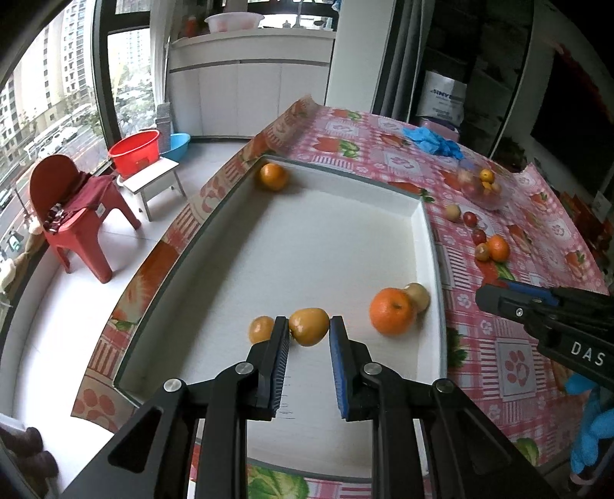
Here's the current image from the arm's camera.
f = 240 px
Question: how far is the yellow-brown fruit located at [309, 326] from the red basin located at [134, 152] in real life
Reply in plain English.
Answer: Estimated: 136.6 centimeters.

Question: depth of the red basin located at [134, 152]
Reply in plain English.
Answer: 90.2 centimeters or so.

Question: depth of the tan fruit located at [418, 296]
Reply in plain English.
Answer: Roughly 18.5 centimeters from the viewpoint.

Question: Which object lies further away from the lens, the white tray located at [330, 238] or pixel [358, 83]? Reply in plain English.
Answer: Pixel [358, 83].

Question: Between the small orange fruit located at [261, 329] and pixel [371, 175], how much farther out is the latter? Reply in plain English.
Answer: Around 19.7 centimeters, I think.

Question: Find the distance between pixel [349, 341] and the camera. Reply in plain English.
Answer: Depth: 9.8 centimeters.

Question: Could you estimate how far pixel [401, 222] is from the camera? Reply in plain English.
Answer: Close to 27.9 centimeters.

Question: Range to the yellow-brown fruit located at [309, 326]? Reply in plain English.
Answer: I'd say 11.3 centimeters.

